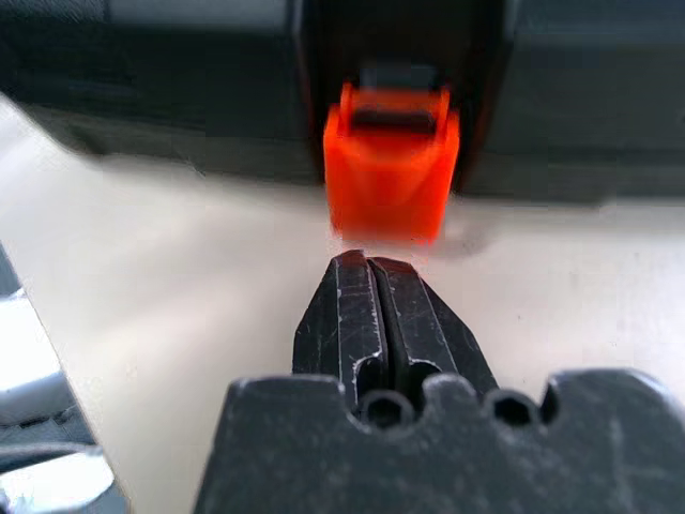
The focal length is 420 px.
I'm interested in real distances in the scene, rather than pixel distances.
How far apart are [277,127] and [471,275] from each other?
0.063 meters

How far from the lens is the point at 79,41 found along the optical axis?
87 millimetres

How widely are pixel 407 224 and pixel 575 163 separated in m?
0.038

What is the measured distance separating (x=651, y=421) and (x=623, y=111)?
56 millimetres

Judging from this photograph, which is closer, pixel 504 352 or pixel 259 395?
pixel 259 395

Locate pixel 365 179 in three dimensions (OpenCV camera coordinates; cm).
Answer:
(0.6, -1.6, 8.9)

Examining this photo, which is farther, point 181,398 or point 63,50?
point 181,398

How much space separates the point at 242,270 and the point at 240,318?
0.015 meters

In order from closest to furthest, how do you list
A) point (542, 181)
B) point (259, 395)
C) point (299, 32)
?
point (259, 395), point (299, 32), point (542, 181)

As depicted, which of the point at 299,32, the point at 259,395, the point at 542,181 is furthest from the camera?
the point at 542,181

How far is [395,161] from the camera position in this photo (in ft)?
0.275

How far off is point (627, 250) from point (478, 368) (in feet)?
0.259

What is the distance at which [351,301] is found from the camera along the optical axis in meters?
0.072

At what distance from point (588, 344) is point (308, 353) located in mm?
79

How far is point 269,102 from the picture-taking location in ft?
0.288

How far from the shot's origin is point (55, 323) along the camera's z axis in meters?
0.122

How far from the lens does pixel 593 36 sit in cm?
6.7

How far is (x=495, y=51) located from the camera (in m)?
0.073

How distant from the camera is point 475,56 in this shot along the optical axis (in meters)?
0.079

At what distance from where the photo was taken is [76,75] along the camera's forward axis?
0.095 meters

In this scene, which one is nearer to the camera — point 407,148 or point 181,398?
point 407,148

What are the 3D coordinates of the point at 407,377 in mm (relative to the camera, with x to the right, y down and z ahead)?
(10, 18, 62)

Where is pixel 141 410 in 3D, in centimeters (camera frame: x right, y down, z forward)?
(-5.2, 4.1, 11.0)
